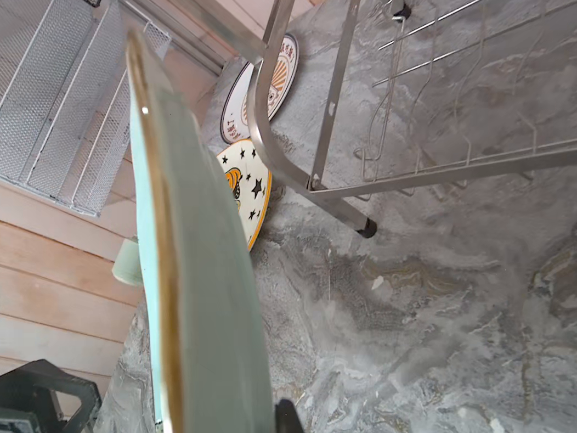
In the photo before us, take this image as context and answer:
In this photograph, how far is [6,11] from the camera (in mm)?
534

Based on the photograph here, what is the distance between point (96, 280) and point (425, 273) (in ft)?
2.027

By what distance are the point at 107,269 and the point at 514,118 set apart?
678 mm

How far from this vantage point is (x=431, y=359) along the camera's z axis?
265mm

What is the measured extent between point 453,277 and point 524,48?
0.173 metres

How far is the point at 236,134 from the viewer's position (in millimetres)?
582

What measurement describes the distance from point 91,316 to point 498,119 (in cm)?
70.5

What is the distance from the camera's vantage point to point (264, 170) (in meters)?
0.470

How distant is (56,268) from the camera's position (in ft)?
2.064

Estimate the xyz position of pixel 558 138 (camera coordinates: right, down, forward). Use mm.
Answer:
(172, -48, 263)

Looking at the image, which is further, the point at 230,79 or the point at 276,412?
the point at 230,79

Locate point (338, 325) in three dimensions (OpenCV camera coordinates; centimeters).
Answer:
(4.0, 8.9, 32.7)

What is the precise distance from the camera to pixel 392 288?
12.03 inches

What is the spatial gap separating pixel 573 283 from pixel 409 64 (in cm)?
23.6

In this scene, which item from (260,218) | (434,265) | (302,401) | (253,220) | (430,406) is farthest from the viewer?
(253,220)

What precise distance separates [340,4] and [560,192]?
384 mm

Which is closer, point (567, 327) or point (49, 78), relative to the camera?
point (567, 327)

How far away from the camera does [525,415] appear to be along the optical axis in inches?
8.72

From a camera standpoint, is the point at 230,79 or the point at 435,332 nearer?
the point at 435,332

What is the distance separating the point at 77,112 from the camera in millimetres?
539

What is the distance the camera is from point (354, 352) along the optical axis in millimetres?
308

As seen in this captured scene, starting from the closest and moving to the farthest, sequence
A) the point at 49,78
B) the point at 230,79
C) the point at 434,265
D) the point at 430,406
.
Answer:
the point at 430,406, the point at 434,265, the point at 49,78, the point at 230,79

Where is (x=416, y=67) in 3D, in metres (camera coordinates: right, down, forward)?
(0.120, -0.134, 0.370)
